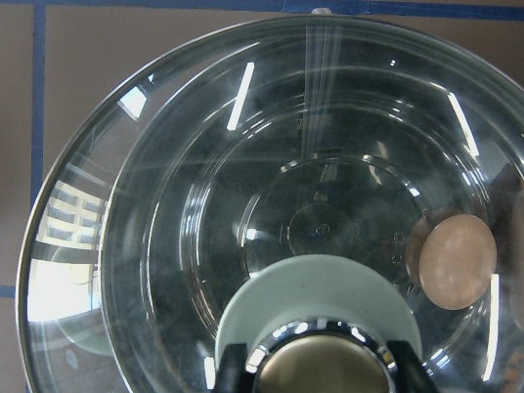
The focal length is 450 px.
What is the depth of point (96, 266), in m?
0.212
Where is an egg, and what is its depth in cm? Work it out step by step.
Pixel: (458, 254)
Endpoints: (457, 214), (457, 309)
Apparent size = 309 - 214 = 95 px
Physical size ≈ 5.3 cm
Depth = focal length × physical size / apparent size = 450 × 5.3 / 95 = 25.1 cm
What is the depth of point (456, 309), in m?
0.254
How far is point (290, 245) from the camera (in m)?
0.288
